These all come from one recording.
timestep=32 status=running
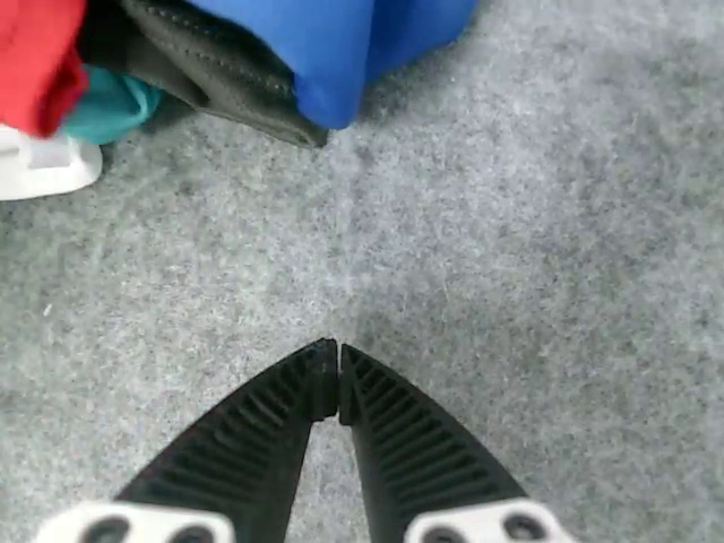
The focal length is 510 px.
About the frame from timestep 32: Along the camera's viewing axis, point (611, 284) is 5.3 inches out.
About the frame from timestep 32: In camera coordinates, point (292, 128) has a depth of 5.0 inches.
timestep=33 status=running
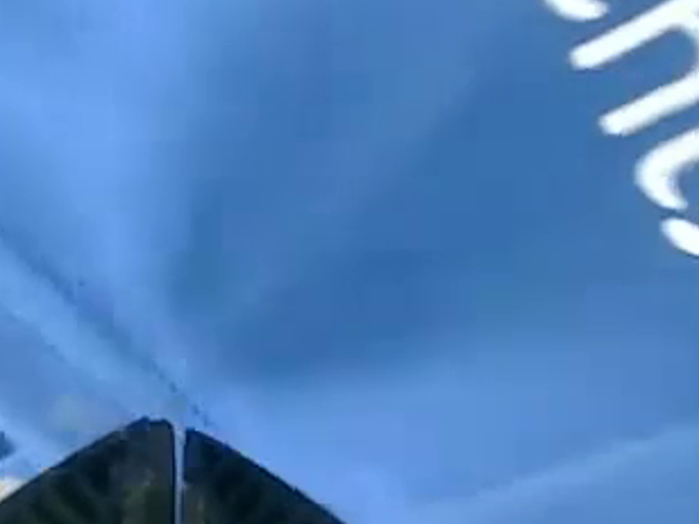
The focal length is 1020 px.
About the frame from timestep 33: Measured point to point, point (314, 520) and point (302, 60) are 2.0 inches apart.
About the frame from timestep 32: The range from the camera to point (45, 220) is 5.9 inches.
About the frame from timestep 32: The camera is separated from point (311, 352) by 4.8 inches.
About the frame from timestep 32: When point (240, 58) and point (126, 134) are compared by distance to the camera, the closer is point (240, 58).
